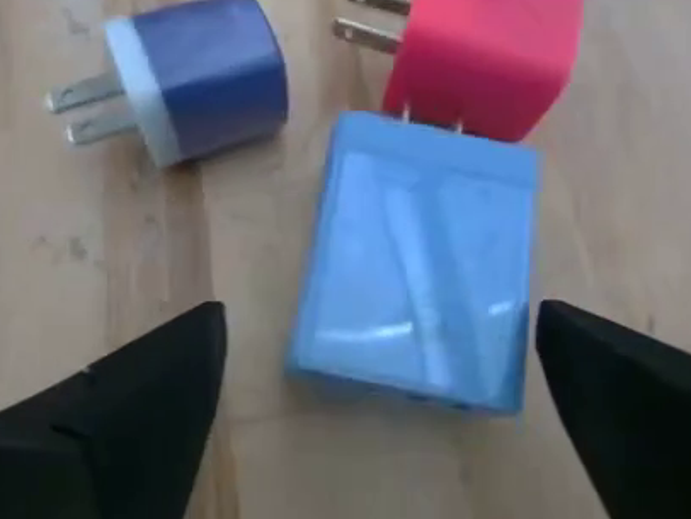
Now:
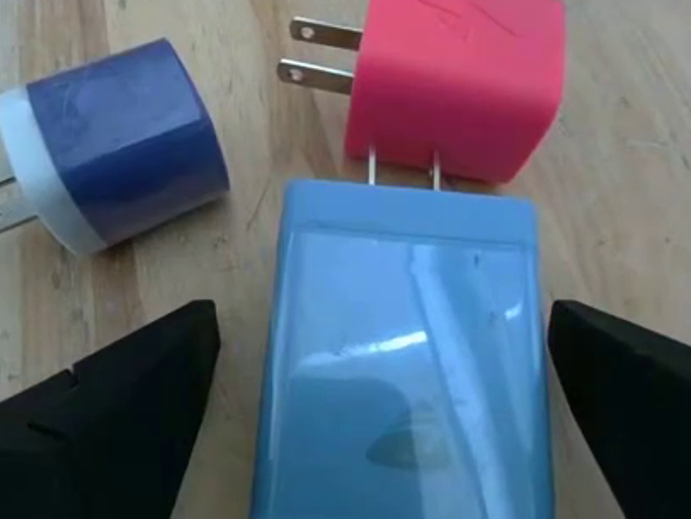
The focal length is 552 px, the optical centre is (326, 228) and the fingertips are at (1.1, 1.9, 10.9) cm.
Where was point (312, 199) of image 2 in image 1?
[356, 129]
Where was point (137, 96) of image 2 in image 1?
[224, 32]
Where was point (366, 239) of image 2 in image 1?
[399, 164]
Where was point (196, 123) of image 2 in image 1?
[272, 60]
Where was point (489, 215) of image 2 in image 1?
[501, 156]
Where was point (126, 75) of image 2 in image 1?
[216, 14]
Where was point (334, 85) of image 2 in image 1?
[379, 45]
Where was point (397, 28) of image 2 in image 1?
out of view
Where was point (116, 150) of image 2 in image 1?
[208, 75]
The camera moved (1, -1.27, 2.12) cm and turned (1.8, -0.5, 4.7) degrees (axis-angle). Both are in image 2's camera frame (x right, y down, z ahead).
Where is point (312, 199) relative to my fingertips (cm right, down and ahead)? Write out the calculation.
Match in image 1: (356, 129)
Lens distortion: small
Without the rotation = (356, 129) rotated by (-1.8, 0.5, -4.7) degrees = (353, 144)
Shift in y = 144 - 199 = -55 px
Pixels from centre = 144 - 228 = -84 px
Depth = (focal length * move down - pixels from centre * move ahead) / shift = (552 * (-1.27) - (-84) * 2.12) / (-55) = (-701.04 - (-178.08)) / (-55) = -522.96 / (-55) = 9.5 cm
Right of the camera = (x - centre x) * depth / focal length = (312 - 326) * 9.5 / 552 = -0.2 cm
Down from the camera = (y - centre y) * depth / focal length = (199 - 228) * 9.5 / 552 = -0.5 cm
From the fingertips = (right, down, depth) - fingertips = (-0.2, -0.5, 9.5) - (1.1, 1.9, 10.9) = (-1.3, -2.4, -1.4) cm
Between the fingers? no
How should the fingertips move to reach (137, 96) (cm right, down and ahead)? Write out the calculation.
Match in image 1: (224, 32)
Lens distortion: small
Without the rotation = (224, 32) rotated by (-1.8, 0.5, -4.7) degrees = (215, 60)
Shift in x = 215 - 137 = 78 px
Pixels from centre = 215 - 326 = -111 px
Depth = (focal length * move right - pixels from centre * move ahead) / shift = (552 * 1 - (-111) * 2.12) / 78 = (552 - (-235.32)) / 78 = 787.32 / 78 = 10.1 cm
Right of the camera = (x - centre x) * depth / focal length = (137 - 326) * 10.1 / 552 = -3.5 cm
Down from the camera = (y - centre y) * depth / focal length = (96 - 228) * 10.1 / 552 = -2.4 cm
From the fingertips = (right, down, depth) - fingertips = (-3.5, -2.4, 10.1) - (1.1, 1.9, 10.9) = (-4.6, -4.3, -0.8) cm
Between the fingers? no
